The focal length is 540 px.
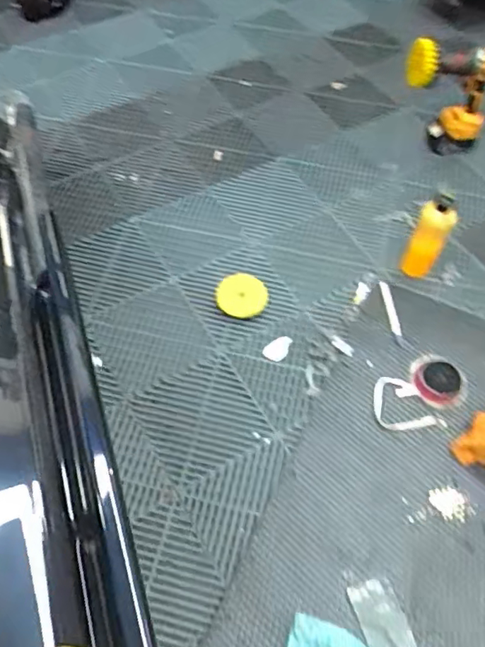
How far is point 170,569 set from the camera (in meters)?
0.828

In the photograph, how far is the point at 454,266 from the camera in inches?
46.19

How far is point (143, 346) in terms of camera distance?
104.1cm

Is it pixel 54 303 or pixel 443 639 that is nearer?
pixel 54 303

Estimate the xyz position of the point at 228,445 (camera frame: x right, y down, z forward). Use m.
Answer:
(-0.024, 0.214, 0.936)

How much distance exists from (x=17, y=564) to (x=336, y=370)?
1.990 feet

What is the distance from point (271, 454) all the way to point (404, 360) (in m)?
0.304

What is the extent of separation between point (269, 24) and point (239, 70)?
327mm

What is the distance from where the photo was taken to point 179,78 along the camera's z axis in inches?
60.31

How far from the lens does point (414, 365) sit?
99.5 cm

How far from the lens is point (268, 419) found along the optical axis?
3.149 feet

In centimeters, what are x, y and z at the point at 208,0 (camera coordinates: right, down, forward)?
(-12.1, -114.4, 191.4)

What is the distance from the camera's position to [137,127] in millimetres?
1427

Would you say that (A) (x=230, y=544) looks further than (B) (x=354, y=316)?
No

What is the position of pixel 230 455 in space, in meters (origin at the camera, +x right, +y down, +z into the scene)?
(-0.021, 0.227, 0.926)

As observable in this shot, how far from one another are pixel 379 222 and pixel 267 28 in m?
0.938

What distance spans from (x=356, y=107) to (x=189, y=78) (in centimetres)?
47.7

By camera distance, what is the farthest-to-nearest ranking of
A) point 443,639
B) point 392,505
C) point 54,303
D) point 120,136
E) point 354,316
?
point 120,136 → point 354,316 → point 392,505 → point 443,639 → point 54,303

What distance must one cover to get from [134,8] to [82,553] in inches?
71.57

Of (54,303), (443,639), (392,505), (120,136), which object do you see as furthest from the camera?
(120,136)

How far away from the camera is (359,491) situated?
0.893 metres

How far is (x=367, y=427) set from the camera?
94.7 cm

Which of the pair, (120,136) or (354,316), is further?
(120,136)
